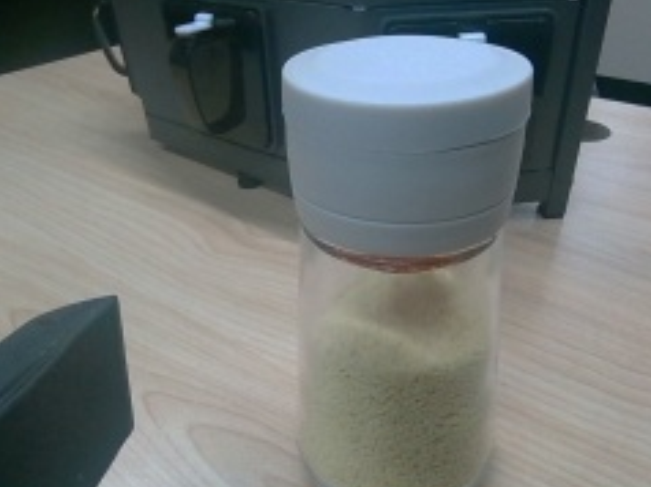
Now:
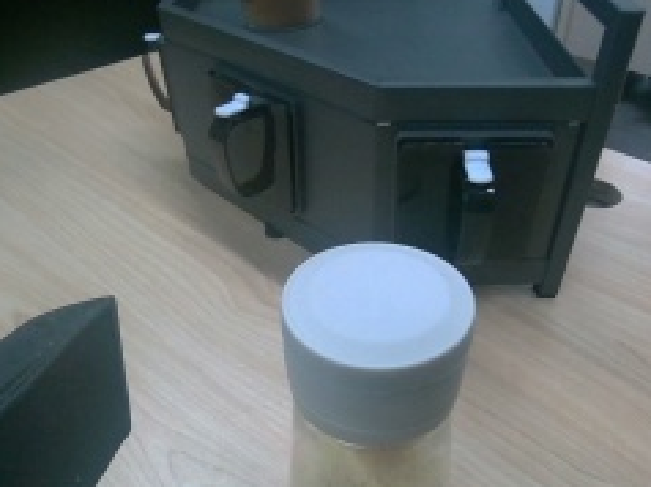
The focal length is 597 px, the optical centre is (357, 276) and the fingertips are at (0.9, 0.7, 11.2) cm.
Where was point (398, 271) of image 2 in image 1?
[423, 47]
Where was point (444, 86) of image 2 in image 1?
out of view
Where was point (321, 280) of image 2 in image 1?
[329, 57]
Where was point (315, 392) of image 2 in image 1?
[333, 179]
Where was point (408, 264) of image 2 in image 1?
[435, 41]
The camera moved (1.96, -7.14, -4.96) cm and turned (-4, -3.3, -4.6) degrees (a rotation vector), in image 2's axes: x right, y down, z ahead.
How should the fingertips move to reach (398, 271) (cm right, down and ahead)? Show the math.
In image 1: (423, 47)
Lens distortion: small
With the camera's turn undone = (423, 47) rotated by (4, 3.3, 4.6) degrees = (481, 3)
Shift in y = 3 - 271 = -268 px
Pixels from centre = 3 - 276 = -273 px
Depth = (focal length * move down - pixels from centre * move ahead) / shift = (597 * (-7.14) - (-273) * (-4.96)) / (-268) = (-4262.58 - 1354.08) / (-268) = -5616.66 / (-268) = 21.0 cm
Right of the camera = (x - centre x) * depth / focal length = (398 - 357) * 21.0 / 597 = 1.4 cm
Down from the camera = (y - centre y) * depth / focal length = (271 - 276) * 21.0 / 597 = -0.2 cm
Offset = (right, down, depth) - fingertips = (1.4, -0.2, 21.0) - (0.9, 0.7, 11.2) = (0.5, -0.9, 9.8) cm
Between the fingers? no
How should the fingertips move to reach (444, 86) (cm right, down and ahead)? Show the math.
In image 1: out of view, so can't triangulate
Depth: about 33.8 cm
Right of the camera = (x - centre x) * depth / focal length = (444 - 357) * 33.8 / 597 = 4.9 cm
Down from the camera = (y - centre y) * depth / focal length = (86 - 276) * 33.8 / 597 = -10.8 cm
Offset = (right, down, depth) - fingertips = (4.9, -10.8, 33.8) - (0.9, 0.7, 11.2) = (4.0, -11.5, 22.6) cm
Between the fingers? no
